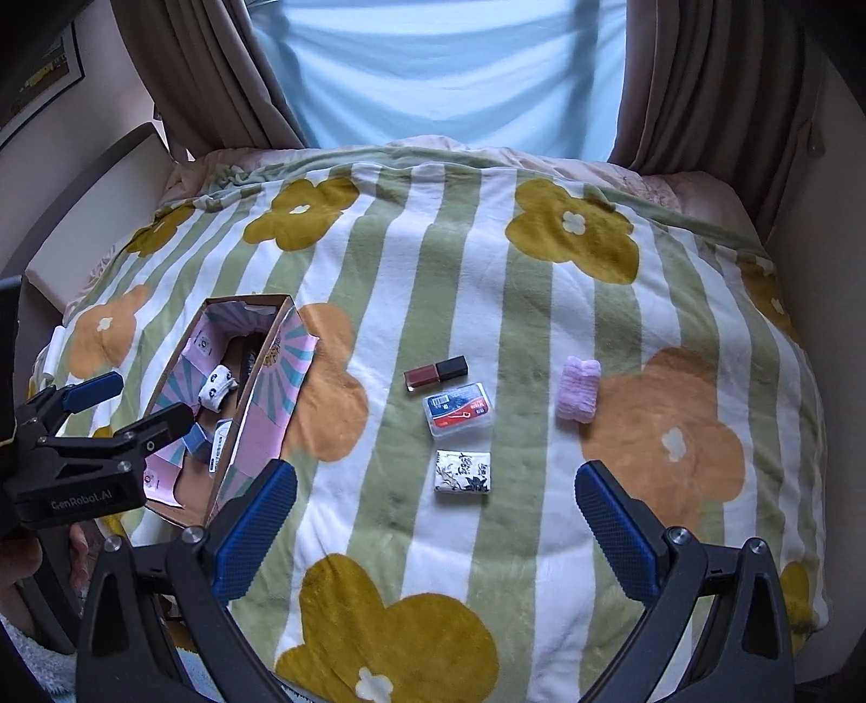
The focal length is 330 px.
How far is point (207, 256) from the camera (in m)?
0.581
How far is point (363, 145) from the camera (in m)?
0.710
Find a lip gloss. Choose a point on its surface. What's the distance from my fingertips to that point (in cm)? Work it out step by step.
Where the fingertips would meet: pixel (434, 459), depth ≈ 12.9 cm
Lip gloss: pixel (455, 367), depth ≈ 43.1 cm
Forward = object depth − fingertip depth = 43.1 − 12.9 = 30.2 cm
Right of the fingertips ≈ 3.0 cm
Down from the fingertips ≈ -3.7 cm
Total distance = √(forward² + right² + down²) = √(30.2² + 3.0² + (-3.7)²) = 30.6 cm
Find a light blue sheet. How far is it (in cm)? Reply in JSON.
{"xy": [350, 96], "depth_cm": 78.6}
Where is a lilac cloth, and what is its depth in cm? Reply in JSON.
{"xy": [578, 386], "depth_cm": 38.1}
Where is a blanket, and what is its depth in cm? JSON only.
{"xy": [389, 589], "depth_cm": 29.2}
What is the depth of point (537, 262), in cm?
47.1
